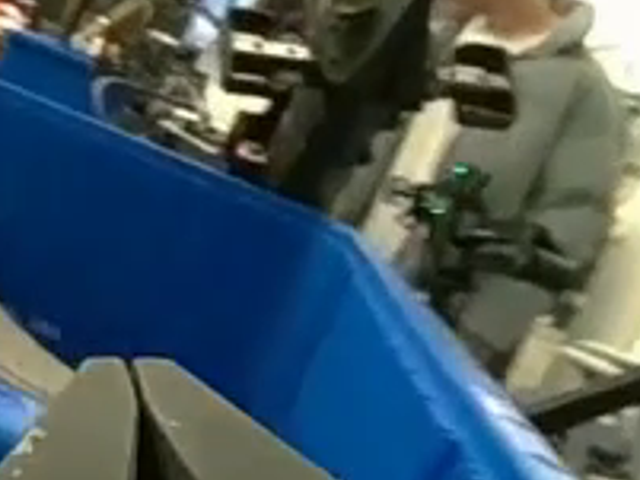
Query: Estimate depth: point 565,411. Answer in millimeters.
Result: 795 millimeters from the camera.
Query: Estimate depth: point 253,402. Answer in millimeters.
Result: 674 millimeters from the camera.
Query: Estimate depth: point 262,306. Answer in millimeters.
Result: 690 millimeters from the camera.
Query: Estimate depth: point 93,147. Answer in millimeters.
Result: 672 millimeters from the camera.
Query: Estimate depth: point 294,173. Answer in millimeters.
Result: 678 millimeters from the camera.
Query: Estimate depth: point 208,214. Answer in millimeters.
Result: 682 millimeters from the camera.
